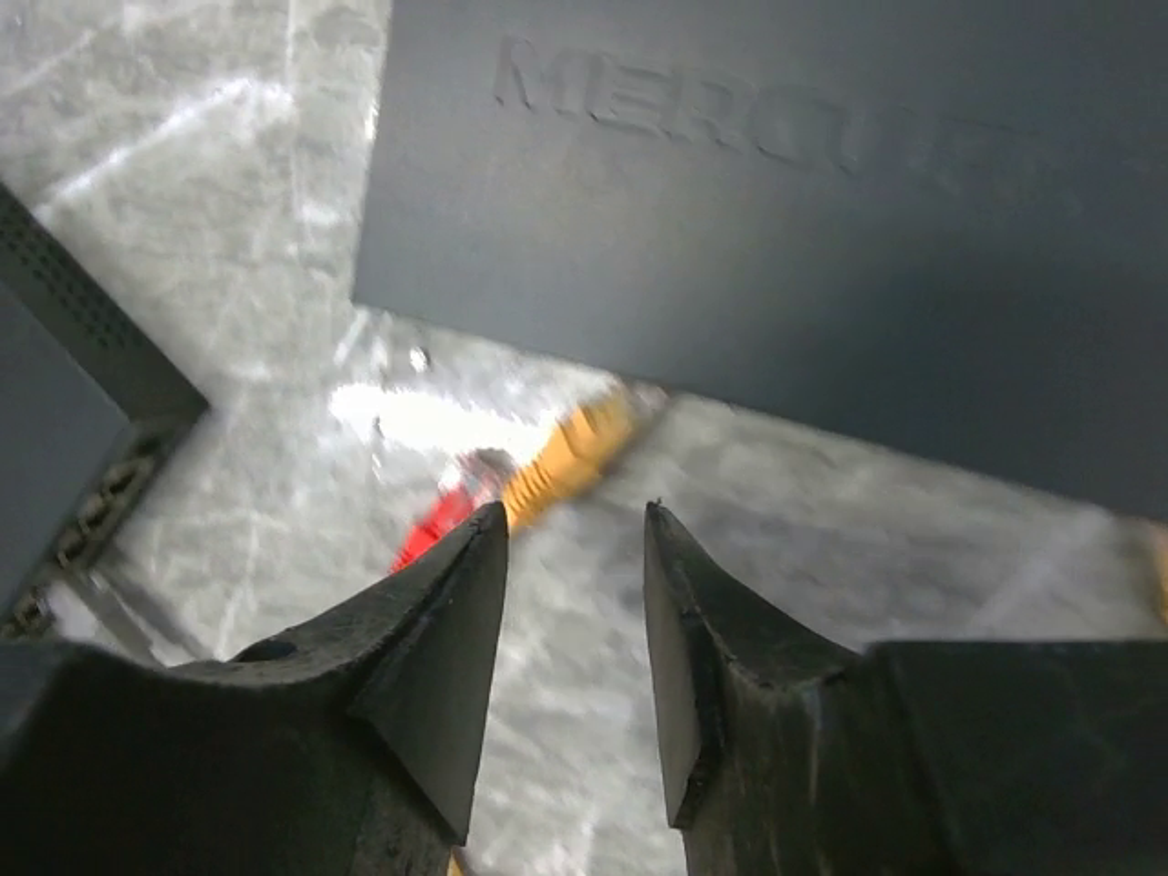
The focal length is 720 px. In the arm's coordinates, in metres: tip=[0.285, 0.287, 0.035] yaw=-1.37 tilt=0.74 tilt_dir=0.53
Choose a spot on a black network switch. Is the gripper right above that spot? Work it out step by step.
Black network switch: pixel (95, 406)
Going straight down, the gripper lands at: (602, 495)
Error right in the image ≈ -0.119 m
Error up in the image ≈ 0.020 m
Image right, in the arm's axes = (cos(yaw), sin(yaw)) = (cos(-1.37), sin(-1.37)) = (0.199, -0.980)
Image up, in the arm's axes = (-sin(yaw), cos(yaw)) = (0.980, 0.199)
Move = error right × image right + error up × image up = -0.119 × (0.199, -0.980) + 0.020 × (0.980, 0.199) = (-0.004, 0.121) m
Target = tip + move = (0.285, 0.287) + (-0.004, 0.121) = (0.281, 0.408) m
Distance to move = √((-0.004)² + 0.121²) = 0.121 m
Lined up (within 0.02 m)? 0.121 ≥ 0.02, so no
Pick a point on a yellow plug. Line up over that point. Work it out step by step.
Yellow plug: pixel (594, 433)
Going straight down, the gripper lands at: (602, 495)
Error right in the image ≈ 0.000 m
Error up in the image ≈ 0.016 m
Image right, in the arm's axes = (cos(yaw), sin(yaw)) = (cos(-1.37), sin(-1.37)) = (0.199, -0.980)
Image up, in the arm's axes = (-sin(yaw), cos(yaw)) = (0.980, 0.199)
Move = error right × image right + error up × image up = 0.000 × (0.199, -0.980) + 0.016 × (0.980, 0.199) = (0.016, 0.003) m
Target = tip + move = (0.285, 0.287) + (0.016, 0.003) = (0.301, 0.290) m
Distance to move = √(0.016² + 0.003²) = 0.016 m
Lined up already (within 0.02 m)? 0.016 < 0.02, so yes
